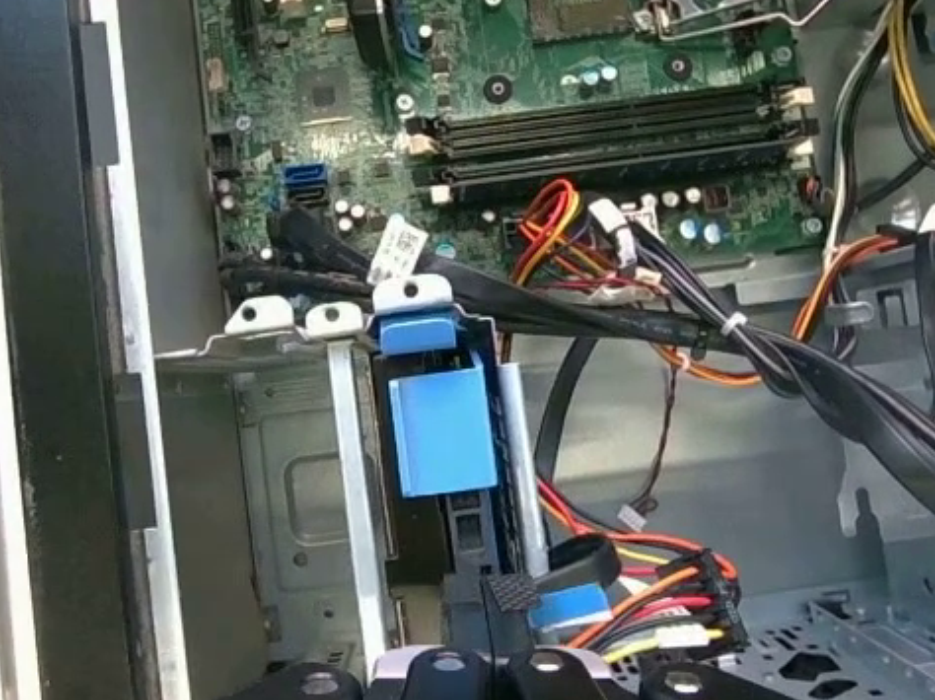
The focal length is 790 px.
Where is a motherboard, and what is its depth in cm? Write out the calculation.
Location: (444, 14)
Opposite edges: (202, 49), (795, 49)
Apparent size = 795 - 202 = 593 px
Physical size ≈ 24.5 cm
Depth = focal length × physical size / apparent size = 790 × 24.5 / 593 = 32.6 cm
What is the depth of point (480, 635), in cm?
16.4
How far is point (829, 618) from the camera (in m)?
0.300
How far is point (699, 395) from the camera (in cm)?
32.8
